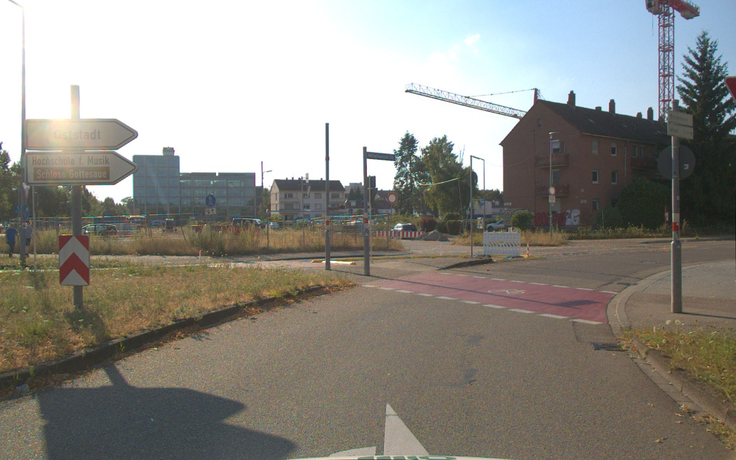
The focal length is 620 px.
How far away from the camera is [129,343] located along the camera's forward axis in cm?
737

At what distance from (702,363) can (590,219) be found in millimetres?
56616

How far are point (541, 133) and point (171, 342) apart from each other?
5906 centimetres

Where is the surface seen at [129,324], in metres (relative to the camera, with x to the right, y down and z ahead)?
(-3.23, 1.23, 8.17)

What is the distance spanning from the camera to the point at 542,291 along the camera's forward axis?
13283 mm

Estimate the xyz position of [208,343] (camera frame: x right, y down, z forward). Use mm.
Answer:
(-2103, 1418, 7866)

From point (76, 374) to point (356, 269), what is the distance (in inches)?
516

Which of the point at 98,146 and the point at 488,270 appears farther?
the point at 488,270

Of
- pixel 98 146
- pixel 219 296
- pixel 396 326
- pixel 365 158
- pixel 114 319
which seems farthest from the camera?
pixel 365 158

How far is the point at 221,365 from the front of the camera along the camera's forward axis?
21.8ft

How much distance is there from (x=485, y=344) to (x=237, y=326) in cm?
370

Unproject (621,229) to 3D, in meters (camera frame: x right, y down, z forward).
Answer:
(19.51, 0.21, 48.83)

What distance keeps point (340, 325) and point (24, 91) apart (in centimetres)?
2091

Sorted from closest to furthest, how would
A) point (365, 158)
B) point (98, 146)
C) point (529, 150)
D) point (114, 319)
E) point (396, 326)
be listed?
point (114, 319)
point (396, 326)
point (98, 146)
point (365, 158)
point (529, 150)

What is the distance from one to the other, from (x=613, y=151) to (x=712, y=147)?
8.85m

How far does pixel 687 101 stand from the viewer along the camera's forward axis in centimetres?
5952

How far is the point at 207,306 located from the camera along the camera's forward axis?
9.90 m

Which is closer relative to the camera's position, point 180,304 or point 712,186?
point 180,304

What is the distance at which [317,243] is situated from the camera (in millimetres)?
31593

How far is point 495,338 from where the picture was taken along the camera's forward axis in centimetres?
820

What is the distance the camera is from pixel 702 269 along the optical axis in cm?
1834

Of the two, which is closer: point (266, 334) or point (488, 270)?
point (266, 334)

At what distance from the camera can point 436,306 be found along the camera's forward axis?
36.5 ft
